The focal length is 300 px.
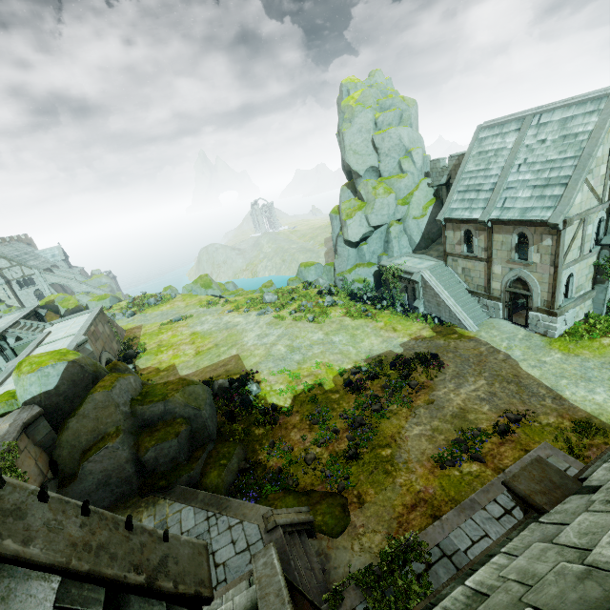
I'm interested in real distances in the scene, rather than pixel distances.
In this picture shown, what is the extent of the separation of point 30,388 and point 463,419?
2125cm

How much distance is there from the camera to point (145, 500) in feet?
46.6

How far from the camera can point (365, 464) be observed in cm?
1454

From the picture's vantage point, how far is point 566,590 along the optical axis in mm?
2881

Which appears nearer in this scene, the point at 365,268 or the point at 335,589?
the point at 335,589

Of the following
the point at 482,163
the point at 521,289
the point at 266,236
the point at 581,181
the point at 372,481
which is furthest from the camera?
the point at 266,236

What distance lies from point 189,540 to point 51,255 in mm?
85529

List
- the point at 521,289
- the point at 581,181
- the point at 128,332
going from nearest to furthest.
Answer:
the point at 581,181, the point at 521,289, the point at 128,332

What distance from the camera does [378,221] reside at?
30.4 m

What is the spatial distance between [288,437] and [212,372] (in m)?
8.90

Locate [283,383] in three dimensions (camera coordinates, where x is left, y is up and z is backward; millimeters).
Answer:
(1434, -5257, -20391)

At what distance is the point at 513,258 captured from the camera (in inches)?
802

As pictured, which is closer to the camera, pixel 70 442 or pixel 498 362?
pixel 70 442

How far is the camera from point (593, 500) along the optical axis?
396 centimetres

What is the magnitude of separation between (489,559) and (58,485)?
17.5 m

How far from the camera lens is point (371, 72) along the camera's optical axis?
4675 centimetres

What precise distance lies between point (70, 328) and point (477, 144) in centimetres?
3607

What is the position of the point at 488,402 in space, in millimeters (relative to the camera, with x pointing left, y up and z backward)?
(-9841, -5240, -16359)

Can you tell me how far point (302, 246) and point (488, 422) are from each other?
63.6 metres

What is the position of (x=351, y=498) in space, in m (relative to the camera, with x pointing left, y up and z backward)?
(-2.00, -8.40, -13.20)

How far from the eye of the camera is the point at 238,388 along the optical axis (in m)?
19.8

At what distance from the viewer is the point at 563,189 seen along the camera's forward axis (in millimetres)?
17250

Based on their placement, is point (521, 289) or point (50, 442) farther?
point (521, 289)
